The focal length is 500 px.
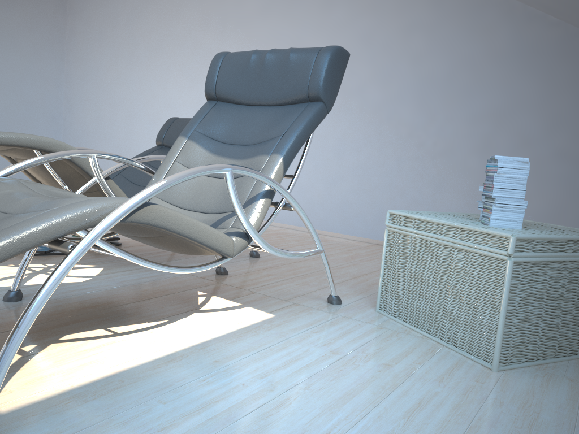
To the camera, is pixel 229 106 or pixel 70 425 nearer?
pixel 70 425

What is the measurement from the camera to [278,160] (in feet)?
6.84

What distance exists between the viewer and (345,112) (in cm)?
486

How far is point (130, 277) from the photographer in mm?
2721

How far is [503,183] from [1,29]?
683 centimetres

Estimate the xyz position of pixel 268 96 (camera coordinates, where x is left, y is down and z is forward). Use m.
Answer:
(0.10, -0.58, 2.42)

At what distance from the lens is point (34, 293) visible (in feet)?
7.51

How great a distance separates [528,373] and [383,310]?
2.43 ft

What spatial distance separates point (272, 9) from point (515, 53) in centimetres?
252

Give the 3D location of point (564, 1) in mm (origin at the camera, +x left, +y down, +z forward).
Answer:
(-1829, -1430, 3333)

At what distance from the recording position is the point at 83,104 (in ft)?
23.3

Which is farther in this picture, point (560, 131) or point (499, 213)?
point (560, 131)

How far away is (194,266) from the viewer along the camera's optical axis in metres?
1.75

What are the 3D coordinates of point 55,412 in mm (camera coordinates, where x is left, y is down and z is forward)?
(606, 507, 1296)

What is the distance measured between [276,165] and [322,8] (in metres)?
3.44

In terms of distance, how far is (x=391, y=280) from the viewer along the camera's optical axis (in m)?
2.41

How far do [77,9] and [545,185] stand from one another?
21.3ft

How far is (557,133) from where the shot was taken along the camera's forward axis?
387cm

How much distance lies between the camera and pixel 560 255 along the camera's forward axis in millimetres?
1919

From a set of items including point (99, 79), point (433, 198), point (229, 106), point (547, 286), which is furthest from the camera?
point (99, 79)

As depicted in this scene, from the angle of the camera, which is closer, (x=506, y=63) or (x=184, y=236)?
(x=184, y=236)

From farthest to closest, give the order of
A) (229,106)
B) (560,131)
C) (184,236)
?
(560,131) > (229,106) > (184,236)

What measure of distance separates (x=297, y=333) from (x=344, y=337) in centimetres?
20
